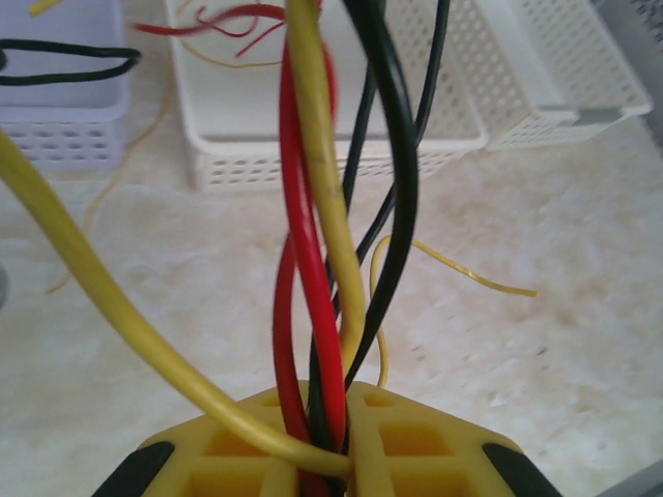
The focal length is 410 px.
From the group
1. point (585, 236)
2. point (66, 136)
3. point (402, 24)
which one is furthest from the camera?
point (585, 236)

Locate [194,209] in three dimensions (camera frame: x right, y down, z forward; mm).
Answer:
(-105, -34, 329)

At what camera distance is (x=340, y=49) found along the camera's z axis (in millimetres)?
449

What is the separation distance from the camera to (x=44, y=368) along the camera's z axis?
0.843 ft

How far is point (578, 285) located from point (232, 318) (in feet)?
1.24

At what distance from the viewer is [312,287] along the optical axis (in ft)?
0.18

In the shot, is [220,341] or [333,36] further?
[333,36]

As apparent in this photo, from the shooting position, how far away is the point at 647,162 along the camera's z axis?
0.59 meters

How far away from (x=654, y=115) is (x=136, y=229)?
2.670 feet

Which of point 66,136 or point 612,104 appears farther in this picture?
point 612,104

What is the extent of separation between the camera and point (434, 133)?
1.341ft

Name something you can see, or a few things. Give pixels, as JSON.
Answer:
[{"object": "cables", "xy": [311, 258]}]

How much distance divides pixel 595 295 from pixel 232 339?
399mm

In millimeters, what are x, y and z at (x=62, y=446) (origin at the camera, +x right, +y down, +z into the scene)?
(-160, 119, 246)

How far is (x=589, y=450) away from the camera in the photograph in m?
0.37

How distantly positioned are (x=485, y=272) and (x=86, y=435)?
360 mm

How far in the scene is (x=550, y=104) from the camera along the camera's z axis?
55.3cm

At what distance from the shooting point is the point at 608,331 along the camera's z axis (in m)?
0.44
